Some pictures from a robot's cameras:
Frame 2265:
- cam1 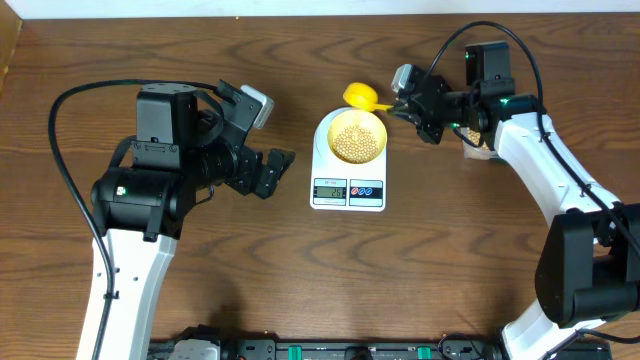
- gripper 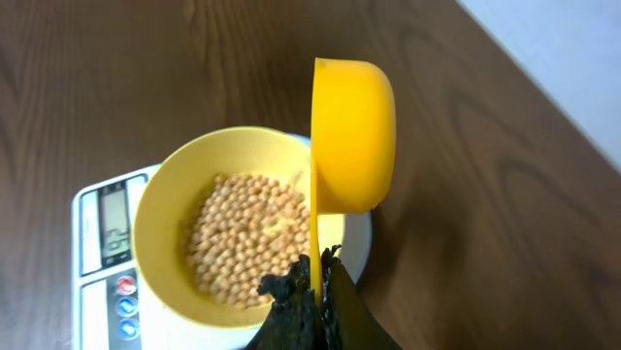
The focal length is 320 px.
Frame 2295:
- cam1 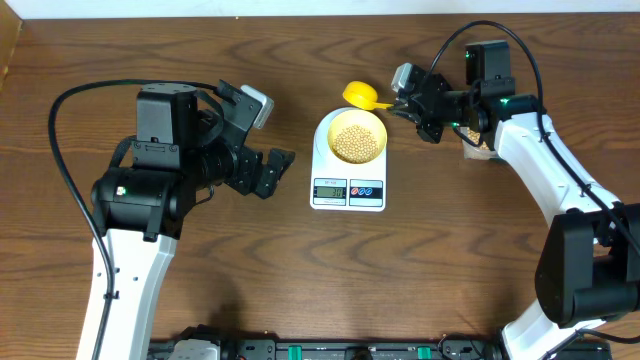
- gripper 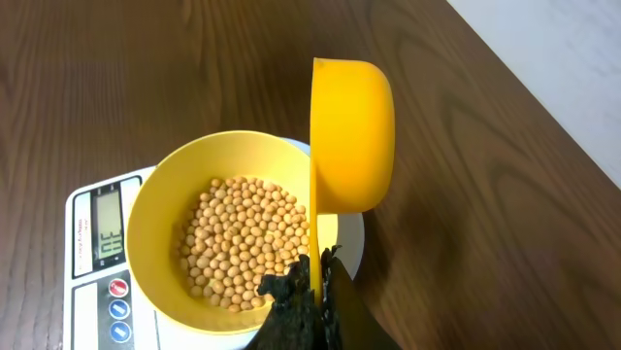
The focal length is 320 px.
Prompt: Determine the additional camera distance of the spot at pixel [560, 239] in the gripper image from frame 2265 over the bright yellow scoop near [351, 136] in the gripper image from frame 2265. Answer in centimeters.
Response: 17

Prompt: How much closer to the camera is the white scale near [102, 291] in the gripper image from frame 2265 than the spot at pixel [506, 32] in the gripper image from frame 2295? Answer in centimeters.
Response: 16

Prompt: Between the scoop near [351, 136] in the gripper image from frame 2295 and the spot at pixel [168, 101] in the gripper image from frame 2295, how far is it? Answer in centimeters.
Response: 28

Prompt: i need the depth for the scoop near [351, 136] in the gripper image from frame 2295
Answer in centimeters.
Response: 10

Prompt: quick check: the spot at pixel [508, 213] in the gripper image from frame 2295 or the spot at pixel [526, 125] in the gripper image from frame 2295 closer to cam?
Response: spot at pixel [508, 213] in the gripper image from frame 2295

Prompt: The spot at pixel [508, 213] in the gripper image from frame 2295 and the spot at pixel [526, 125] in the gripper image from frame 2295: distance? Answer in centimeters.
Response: 12

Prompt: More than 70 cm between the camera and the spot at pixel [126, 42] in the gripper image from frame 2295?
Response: no

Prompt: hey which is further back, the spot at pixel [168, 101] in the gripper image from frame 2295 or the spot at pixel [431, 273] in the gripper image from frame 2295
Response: spot at pixel [168, 101] in the gripper image from frame 2295

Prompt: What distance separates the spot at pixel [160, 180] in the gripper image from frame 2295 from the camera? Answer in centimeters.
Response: 19

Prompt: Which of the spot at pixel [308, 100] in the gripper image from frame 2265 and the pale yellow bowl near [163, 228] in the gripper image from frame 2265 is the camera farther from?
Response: spot at pixel [308, 100] in the gripper image from frame 2265

